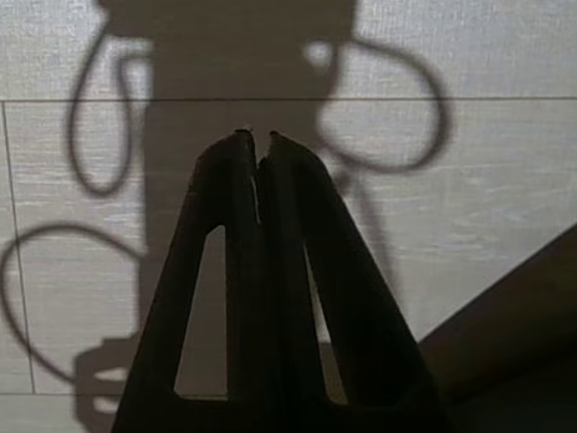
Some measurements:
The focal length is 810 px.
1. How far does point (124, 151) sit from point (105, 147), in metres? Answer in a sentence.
The real-world distance between point (105, 147) and point (124, 151) is approximately 0.011 meters.
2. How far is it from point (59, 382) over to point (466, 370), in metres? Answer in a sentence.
Going straight from point (59, 382) to point (466, 370) covers 0.258 meters.
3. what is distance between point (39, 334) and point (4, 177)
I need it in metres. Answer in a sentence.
distance from point (39, 334) to point (4, 177) is roughly 0.106 meters
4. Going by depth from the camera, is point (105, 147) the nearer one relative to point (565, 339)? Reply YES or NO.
YES
